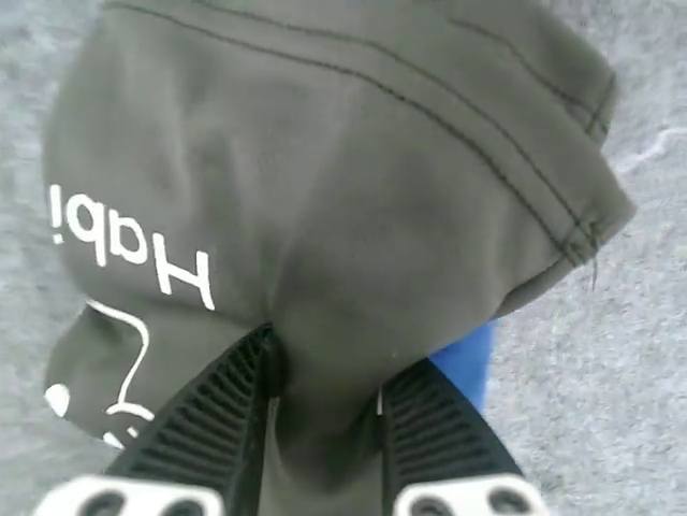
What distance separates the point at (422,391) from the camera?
10.3 centimetres
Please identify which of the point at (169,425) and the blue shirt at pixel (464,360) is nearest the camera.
The point at (169,425)
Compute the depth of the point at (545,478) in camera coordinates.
25.7 centimetres
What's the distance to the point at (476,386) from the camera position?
19.2 centimetres
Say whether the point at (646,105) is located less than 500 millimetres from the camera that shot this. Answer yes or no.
Yes
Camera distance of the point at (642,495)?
26.8 centimetres
